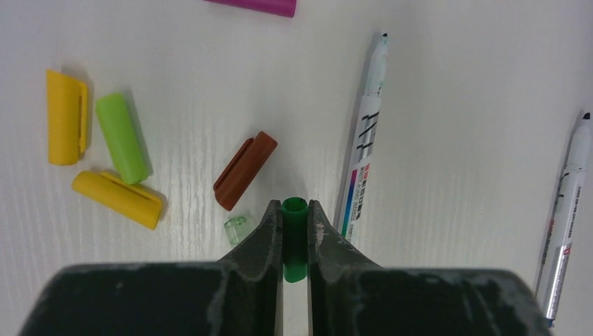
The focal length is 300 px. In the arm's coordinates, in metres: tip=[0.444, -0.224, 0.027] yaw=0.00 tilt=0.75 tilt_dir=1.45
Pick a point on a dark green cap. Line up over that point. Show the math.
Dark green cap: at (294, 246)
Where the gripper would land: (295, 200)
Gap right in the picture ≈ -0.004 m
Gap up in the picture ≈ -0.009 m
Picture right, in the arm's axes = (cos(yaw), sin(yaw)) = (cos(0.00), sin(0.00)) = (1.000, 0.000)
Picture up, in the arm's axes = (-sin(yaw), cos(yaw)) = (0.000, 1.000)
Move = gap right × picture right + gap up × picture up = -0.004 × (1.000, 0.000) + (-0.009) × (0.000, 1.000) = (-0.004, -0.009) m
Goal = tip + move = (0.444, -0.224) + (-0.004, -0.009) = (0.440, -0.233) m
Distance to move = √((-0.004)² + (-0.009)²) = 0.010 m
Lined up before the move (within 0.02 m)? 0.010 < 0.02, so yes
